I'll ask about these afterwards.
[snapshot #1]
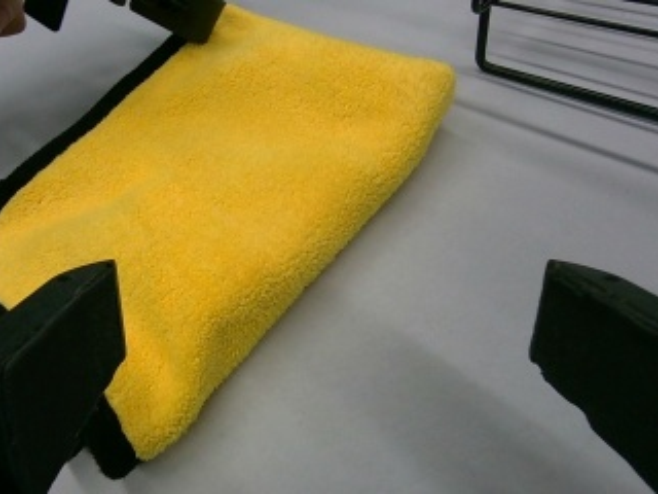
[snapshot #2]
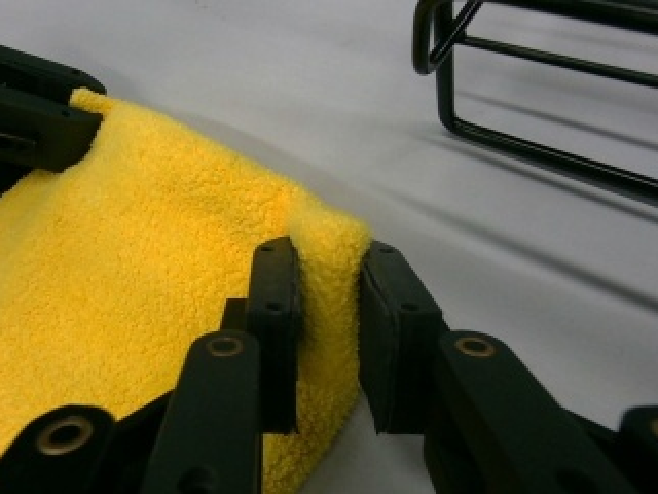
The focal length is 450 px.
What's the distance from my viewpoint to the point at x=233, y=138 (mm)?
149
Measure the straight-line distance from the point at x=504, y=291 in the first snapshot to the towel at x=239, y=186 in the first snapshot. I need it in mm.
102
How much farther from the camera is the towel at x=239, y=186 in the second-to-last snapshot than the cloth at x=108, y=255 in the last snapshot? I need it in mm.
57
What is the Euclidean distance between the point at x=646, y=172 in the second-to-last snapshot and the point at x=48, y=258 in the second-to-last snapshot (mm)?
230
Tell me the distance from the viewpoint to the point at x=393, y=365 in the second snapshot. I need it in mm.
72
